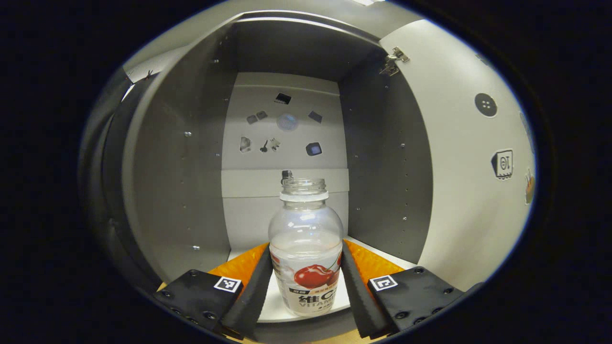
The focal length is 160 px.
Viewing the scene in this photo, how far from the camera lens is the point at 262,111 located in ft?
1.322

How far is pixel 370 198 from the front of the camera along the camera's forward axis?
36.8cm

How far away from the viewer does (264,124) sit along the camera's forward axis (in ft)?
1.317

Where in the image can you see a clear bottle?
[306, 248]

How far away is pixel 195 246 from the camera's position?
0.486 ft

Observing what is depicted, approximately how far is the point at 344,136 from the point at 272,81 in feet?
1.059

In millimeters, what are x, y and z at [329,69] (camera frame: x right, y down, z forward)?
(67, -398, 394)

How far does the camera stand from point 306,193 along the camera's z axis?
0.110m

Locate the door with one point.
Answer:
[499,162]

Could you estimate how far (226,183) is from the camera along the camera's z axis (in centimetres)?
34.3

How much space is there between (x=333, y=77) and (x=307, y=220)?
566 millimetres

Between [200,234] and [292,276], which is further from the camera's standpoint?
[200,234]

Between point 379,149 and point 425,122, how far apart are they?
14.5 cm

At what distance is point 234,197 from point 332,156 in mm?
303

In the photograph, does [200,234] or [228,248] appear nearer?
[200,234]

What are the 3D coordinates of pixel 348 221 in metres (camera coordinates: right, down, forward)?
(0.124, 0.168, 0.453)

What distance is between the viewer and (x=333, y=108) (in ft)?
1.559

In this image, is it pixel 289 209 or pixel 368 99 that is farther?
pixel 368 99

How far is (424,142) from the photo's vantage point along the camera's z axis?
0.211 metres
